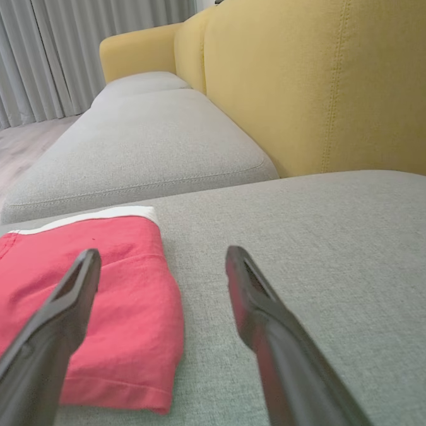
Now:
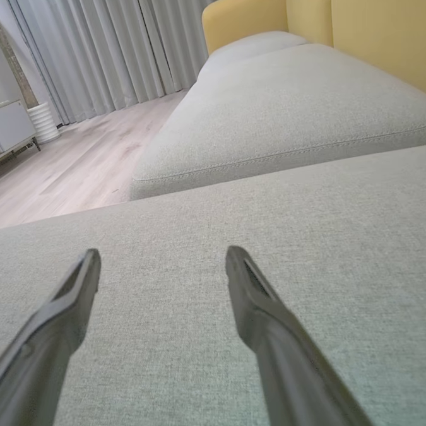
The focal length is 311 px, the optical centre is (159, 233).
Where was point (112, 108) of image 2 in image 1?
[6, 124]
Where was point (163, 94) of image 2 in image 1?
[62, 116]
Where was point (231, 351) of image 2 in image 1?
hidden
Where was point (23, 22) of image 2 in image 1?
out of view
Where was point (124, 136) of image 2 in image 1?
[17, 155]
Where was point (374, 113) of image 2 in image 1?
[212, 157]
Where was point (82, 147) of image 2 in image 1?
out of view
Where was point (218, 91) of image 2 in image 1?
[100, 124]
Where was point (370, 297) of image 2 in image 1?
hidden
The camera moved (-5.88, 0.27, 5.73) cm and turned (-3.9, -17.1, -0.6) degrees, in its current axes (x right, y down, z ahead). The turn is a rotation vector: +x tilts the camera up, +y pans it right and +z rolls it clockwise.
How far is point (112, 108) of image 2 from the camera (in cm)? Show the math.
Match in image 1: (6, 124)
Lens distortion: small
With the camera's turn undone = (6, 124) rotated by (3.9, 17.1, 0.6) degrees = (108, 110)
Parallax in x = 108 − 112 = -4 px, too small to triangulate
Depth by eye ≈ 366.3 cm
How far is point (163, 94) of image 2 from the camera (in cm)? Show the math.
Match in image 1: (62, 116)
Lens distortion: small
With the camera's turn undone = (62, 116) rotated by (3.9, 17.1, 0.6) degrees = (158, 97)
Parallax in x = 158 − 163 = -5 px, too small to triangulate
Depth by eye ≈ 345.9 cm
